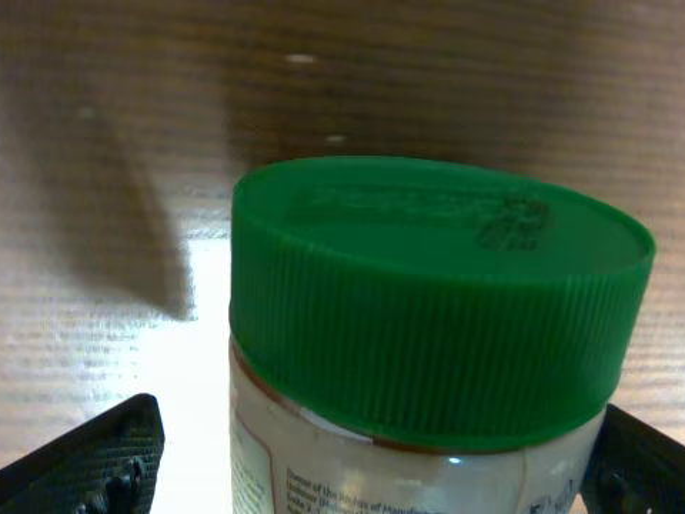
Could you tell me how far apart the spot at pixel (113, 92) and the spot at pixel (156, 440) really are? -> 0.072 metres
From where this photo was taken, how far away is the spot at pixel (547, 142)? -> That's 0.110 metres.
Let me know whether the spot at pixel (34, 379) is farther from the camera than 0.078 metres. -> Yes
